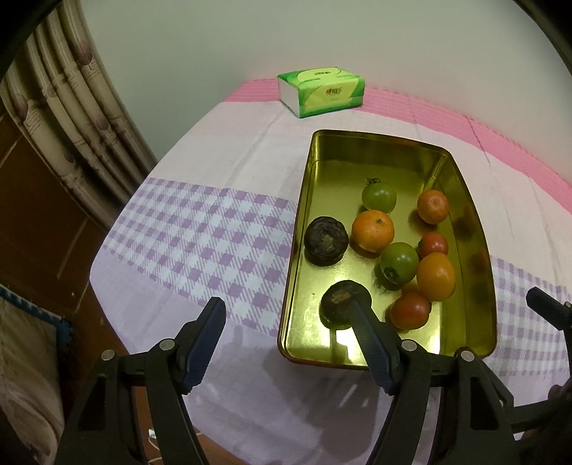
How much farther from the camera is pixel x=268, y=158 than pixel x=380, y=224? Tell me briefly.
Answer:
Just about 10.3cm.
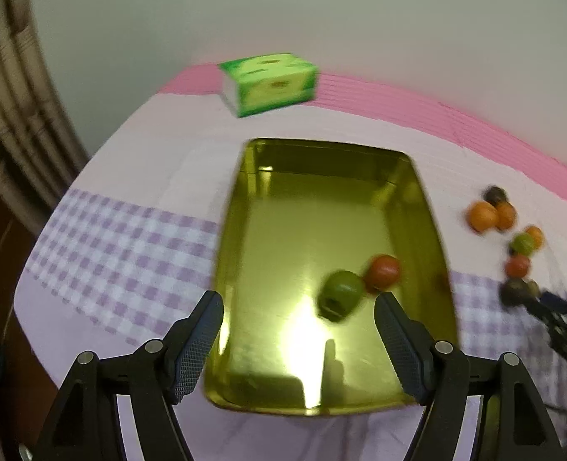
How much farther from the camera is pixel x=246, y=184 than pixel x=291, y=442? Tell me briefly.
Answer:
Just about 11.3cm.
